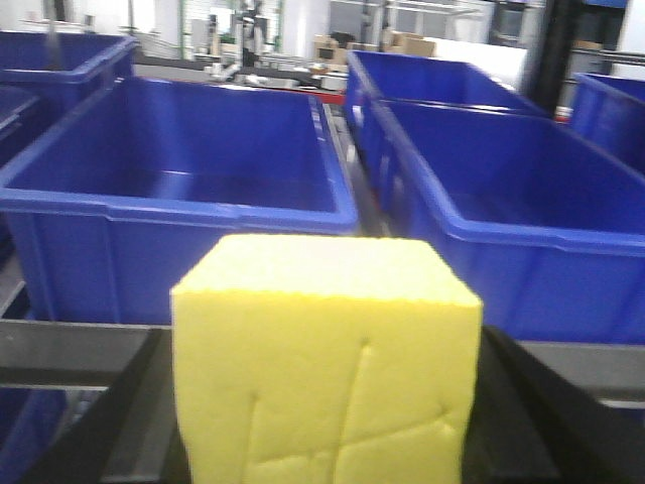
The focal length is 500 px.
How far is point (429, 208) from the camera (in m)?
0.579
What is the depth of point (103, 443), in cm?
7.7
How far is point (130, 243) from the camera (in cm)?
50.0
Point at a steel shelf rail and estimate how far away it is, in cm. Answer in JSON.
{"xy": [61, 353], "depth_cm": 53.5}
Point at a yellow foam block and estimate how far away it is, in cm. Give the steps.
Location: (328, 374)
Edges: (173, 358), (477, 358)
Span in the image = 477 - 173 = 304 px
Physical span ≈ 5.1 cm
Depth = focal length · physical span / span in the image = 500 · 5.1 / 304 = 8.4 cm
